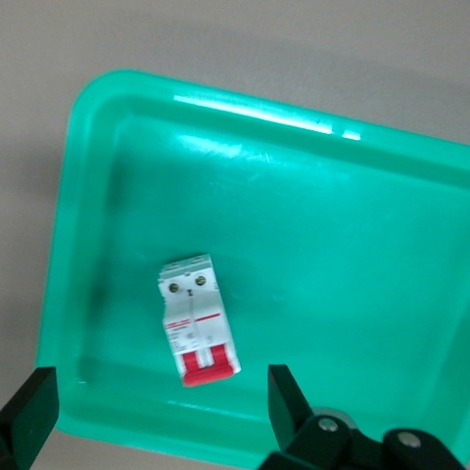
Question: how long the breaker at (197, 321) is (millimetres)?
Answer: I'd guess 83 millimetres.

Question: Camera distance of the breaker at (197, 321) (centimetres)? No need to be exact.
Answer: It's 23 centimetres away.

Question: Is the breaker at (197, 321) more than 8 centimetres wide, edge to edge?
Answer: No.

